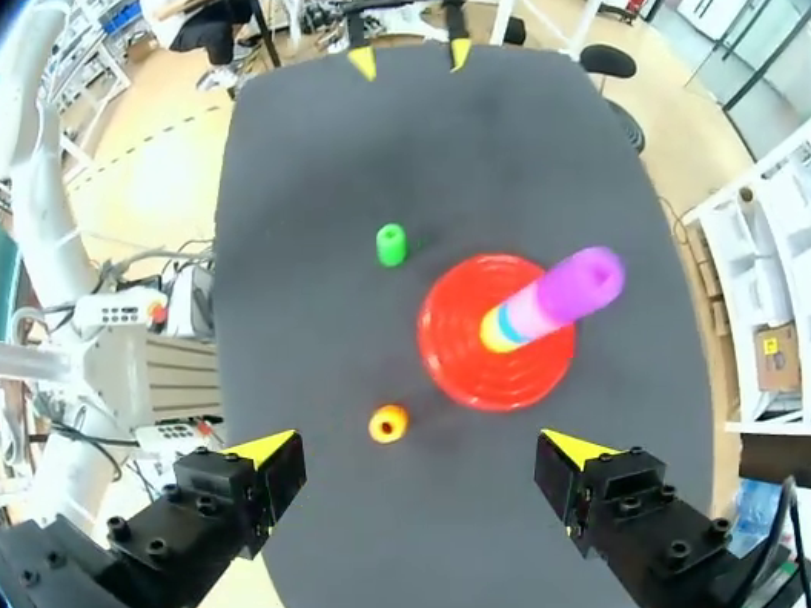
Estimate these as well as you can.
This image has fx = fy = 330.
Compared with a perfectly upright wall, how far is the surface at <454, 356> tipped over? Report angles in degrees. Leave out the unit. 86
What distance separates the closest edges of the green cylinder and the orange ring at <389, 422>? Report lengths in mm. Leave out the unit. 148
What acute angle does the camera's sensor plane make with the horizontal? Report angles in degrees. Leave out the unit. 14
